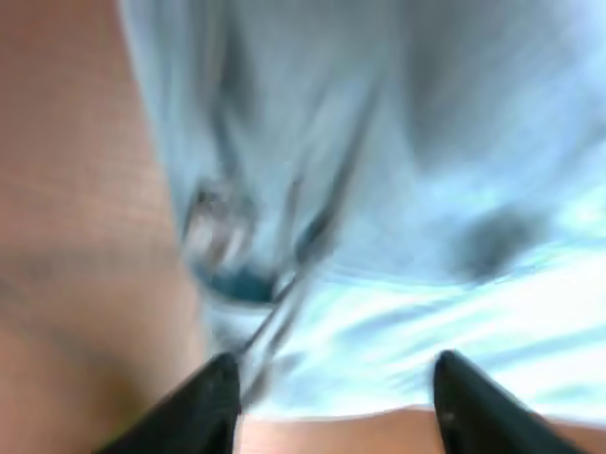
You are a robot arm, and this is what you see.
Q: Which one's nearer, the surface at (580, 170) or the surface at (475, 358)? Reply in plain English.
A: The surface at (580, 170) is nearer.
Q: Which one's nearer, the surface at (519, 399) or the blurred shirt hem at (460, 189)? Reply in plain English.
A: The blurred shirt hem at (460, 189) is nearer.
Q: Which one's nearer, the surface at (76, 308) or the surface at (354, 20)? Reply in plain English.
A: The surface at (354, 20) is nearer.
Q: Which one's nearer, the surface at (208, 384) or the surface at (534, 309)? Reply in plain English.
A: The surface at (208, 384) is nearer.
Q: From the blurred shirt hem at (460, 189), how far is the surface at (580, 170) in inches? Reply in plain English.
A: 2.0 inches
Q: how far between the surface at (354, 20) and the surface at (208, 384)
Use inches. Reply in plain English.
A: Straight line: 4.2 inches.
